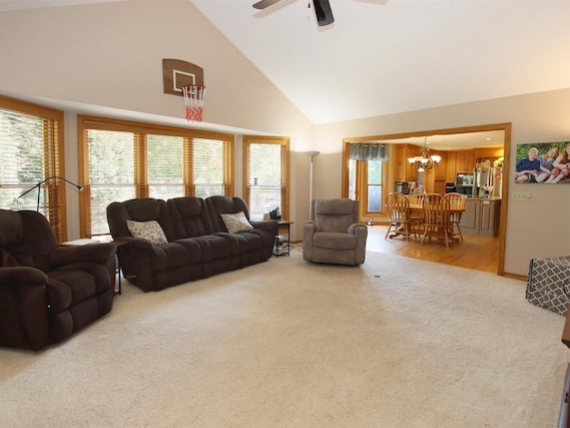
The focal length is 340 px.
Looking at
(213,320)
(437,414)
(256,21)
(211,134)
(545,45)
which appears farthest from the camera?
(211,134)

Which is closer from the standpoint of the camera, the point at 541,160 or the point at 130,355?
the point at 130,355

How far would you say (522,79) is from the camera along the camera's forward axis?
427 cm

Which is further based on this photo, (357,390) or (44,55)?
(44,55)

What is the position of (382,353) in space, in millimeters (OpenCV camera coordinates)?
(729, 1047, 2595)

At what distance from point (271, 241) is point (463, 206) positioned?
4133mm

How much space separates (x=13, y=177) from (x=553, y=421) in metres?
4.95

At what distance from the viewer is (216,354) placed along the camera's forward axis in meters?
2.54

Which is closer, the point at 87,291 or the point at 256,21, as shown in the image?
the point at 87,291

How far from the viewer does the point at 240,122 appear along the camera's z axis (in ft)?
18.0

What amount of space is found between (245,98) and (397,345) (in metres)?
4.33

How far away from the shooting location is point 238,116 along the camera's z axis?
545cm

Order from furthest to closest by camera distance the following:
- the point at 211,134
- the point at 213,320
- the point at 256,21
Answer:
1. the point at 211,134
2. the point at 256,21
3. the point at 213,320

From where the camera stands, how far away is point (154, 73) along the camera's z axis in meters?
4.36

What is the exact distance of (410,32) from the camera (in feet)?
13.3

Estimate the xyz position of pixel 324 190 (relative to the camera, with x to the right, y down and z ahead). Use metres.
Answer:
(0.77, -0.46, 6.83)

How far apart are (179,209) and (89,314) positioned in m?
2.14

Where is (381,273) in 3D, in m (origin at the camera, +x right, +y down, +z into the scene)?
(1.34, 0.83, 4.82)

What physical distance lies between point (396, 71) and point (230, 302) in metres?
3.77

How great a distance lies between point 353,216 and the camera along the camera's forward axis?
5.58 metres

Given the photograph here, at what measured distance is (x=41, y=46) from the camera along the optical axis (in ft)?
11.1

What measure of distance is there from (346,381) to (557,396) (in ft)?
4.16

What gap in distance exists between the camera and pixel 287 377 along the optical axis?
2.27 metres
